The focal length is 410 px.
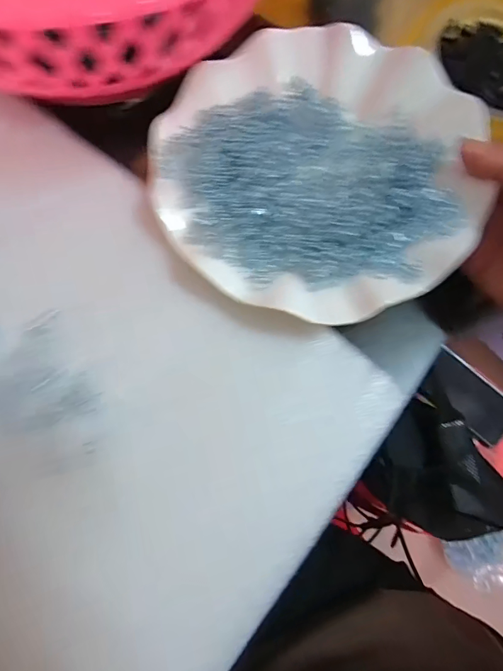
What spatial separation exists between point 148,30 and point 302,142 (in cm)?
10.0

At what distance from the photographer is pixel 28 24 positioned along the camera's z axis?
0.540ft

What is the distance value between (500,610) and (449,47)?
1.002m

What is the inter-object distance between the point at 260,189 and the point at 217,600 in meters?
0.211

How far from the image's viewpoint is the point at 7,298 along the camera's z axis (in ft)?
0.714

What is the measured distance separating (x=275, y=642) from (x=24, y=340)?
0.768ft

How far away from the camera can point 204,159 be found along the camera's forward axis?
0.230 metres

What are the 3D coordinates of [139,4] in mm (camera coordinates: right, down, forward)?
(-47, -139, 168)

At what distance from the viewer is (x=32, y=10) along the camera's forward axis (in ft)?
0.527

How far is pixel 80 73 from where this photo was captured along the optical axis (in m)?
0.198

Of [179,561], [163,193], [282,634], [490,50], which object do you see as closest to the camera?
[179,561]

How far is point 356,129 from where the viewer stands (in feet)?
0.797

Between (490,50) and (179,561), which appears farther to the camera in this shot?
(490,50)

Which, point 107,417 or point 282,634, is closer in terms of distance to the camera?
point 107,417

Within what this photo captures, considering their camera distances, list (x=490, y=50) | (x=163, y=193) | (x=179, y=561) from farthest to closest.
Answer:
(x=490, y=50) → (x=163, y=193) → (x=179, y=561)

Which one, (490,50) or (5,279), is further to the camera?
(490,50)

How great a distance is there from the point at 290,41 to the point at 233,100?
0.055 meters

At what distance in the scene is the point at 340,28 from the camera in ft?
0.819

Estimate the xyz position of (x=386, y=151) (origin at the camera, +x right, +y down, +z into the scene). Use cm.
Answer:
(7.9, -10.8, 23.4)

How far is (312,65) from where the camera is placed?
252 millimetres

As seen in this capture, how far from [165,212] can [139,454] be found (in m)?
0.129

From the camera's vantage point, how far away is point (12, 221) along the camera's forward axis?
8.98 inches

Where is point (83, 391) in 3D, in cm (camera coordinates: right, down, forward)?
(-8.5, 2.8, 20.9)
